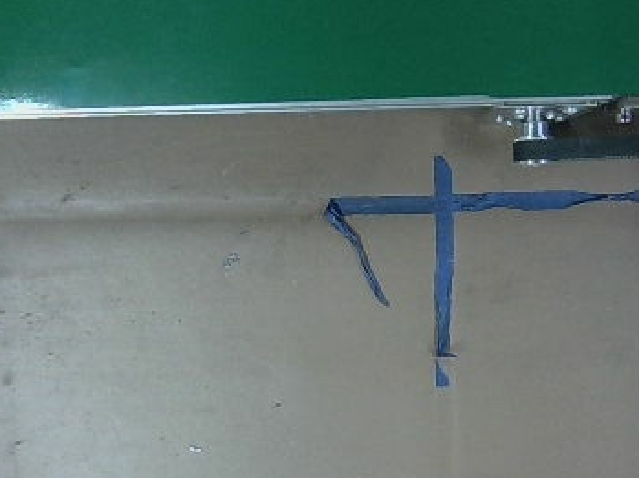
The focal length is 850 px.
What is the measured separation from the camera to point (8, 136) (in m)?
0.480

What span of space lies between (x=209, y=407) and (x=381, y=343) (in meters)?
0.103

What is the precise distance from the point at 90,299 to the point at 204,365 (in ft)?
0.238

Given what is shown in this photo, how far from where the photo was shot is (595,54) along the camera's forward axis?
39.4cm

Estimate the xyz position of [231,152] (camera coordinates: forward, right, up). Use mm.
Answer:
(474, -48, 47)

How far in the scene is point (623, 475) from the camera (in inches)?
18.25

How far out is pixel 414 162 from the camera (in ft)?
1.539

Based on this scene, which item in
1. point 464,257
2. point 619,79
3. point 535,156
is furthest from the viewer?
point 464,257

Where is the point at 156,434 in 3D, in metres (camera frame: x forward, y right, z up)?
(0.477, -0.091, -0.110)

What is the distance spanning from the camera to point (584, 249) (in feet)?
1.524

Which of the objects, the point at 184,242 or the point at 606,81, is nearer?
the point at 606,81

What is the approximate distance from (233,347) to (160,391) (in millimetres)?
48

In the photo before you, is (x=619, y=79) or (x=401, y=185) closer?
(x=619, y=79)

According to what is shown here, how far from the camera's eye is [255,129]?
0.473 m

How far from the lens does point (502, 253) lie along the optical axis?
0.467 metres

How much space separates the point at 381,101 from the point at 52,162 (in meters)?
0.193

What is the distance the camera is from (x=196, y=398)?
1.561 feet

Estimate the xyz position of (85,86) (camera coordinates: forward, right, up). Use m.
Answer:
(0.407, -0.109, 0.070)

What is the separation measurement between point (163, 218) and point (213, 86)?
0.101 m

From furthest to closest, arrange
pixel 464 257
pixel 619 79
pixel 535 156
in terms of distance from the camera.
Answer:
pixel 464 257 → pixel 535 156 → pixel 619 79

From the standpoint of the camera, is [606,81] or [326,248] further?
[326,248]

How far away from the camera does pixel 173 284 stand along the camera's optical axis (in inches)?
18.74

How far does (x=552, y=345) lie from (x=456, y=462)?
85 mm
